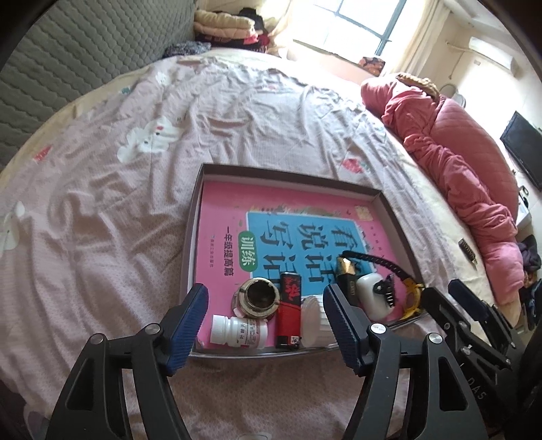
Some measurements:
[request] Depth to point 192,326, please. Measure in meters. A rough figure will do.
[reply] 0.08 m
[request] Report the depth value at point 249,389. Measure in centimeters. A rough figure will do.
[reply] 15 cm
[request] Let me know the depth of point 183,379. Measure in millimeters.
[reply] 139 mm
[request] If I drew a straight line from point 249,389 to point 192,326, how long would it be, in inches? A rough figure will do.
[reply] 5 in
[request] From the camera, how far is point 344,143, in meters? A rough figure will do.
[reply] 0.48 m
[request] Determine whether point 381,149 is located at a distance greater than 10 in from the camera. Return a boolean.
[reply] True
